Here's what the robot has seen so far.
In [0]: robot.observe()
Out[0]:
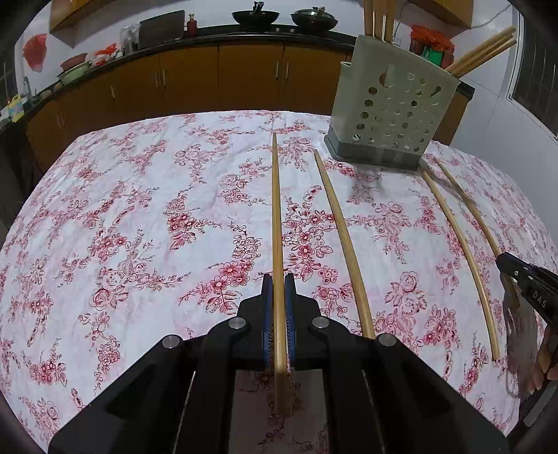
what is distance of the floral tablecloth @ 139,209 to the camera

16.3 centimeters

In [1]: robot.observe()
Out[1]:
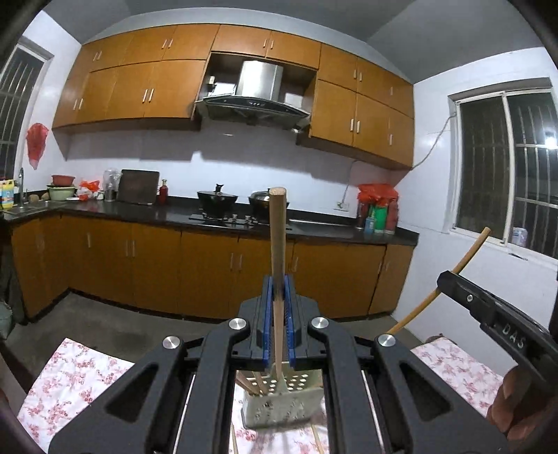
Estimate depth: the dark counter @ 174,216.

140.4 centimeters

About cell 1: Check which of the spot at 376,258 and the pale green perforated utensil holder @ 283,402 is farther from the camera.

the spot at 376,258

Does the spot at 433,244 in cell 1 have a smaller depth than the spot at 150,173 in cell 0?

no

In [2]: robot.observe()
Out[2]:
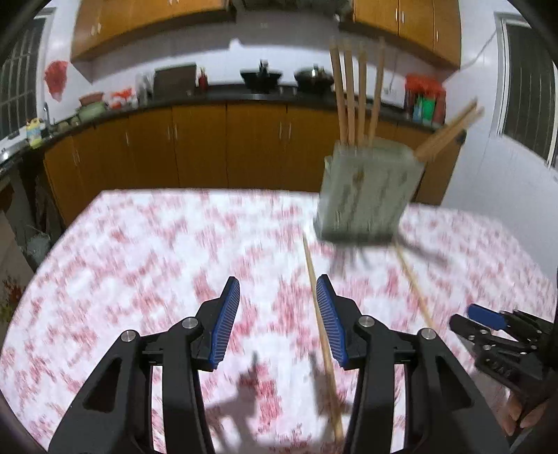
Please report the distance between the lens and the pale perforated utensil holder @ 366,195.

26.6 centimeters

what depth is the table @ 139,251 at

26.2 centimeters

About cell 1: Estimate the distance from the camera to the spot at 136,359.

88.9 centimeters

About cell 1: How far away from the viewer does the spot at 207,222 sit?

139.3 centimeters

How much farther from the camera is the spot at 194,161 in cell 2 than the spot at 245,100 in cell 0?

20.6 centimeters

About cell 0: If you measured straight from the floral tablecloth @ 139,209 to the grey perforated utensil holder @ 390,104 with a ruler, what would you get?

26.3 centimeters

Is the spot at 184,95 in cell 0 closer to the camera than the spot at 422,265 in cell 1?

yes

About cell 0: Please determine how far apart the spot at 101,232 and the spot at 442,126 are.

206.3 centimeters

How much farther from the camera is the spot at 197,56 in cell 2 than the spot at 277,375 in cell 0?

124.8 centimeters

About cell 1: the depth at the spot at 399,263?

170.1 centimeters

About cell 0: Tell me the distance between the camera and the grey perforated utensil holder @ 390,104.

17.3 centimeters

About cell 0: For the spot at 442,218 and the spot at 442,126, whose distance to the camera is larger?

the spot at 442,126

